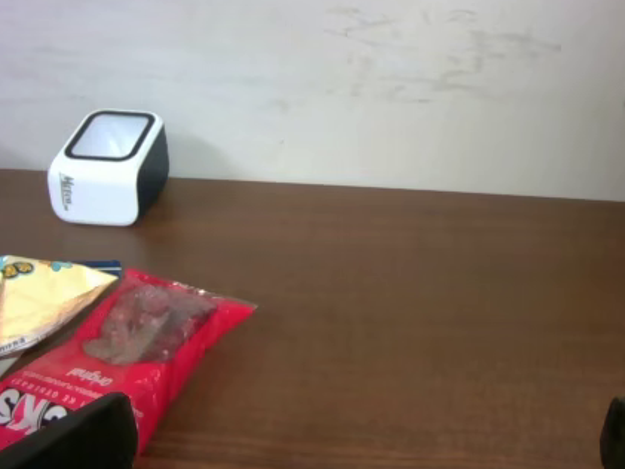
Prompt: distance gripper fingertips→the glossy red plastic packet?
Response: 26 cm

